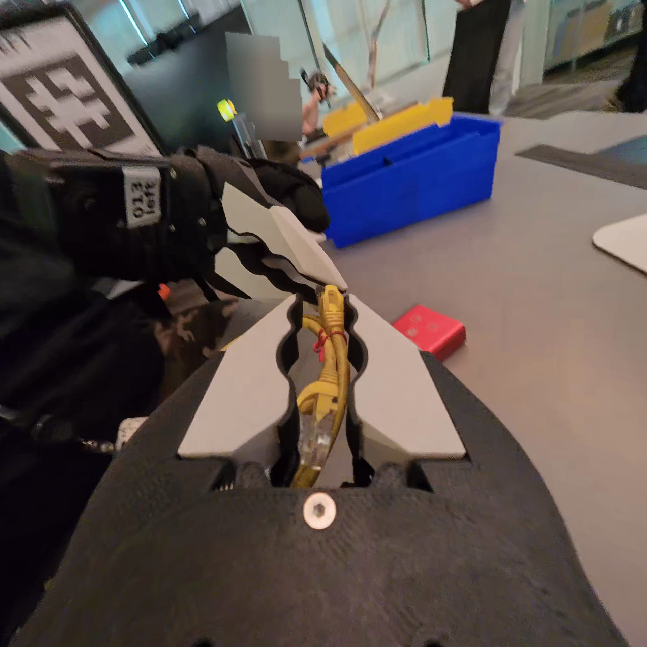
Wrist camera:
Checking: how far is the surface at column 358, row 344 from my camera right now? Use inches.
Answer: 3.9 in
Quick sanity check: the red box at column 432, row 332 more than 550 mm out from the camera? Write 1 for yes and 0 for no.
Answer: 0
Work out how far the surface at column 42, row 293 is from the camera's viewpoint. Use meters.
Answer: 0.304 m
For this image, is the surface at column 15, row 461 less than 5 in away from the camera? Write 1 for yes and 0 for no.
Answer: 0
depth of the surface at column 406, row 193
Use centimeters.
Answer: 43.5 cm
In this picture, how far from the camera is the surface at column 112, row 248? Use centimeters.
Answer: 37.5 cm
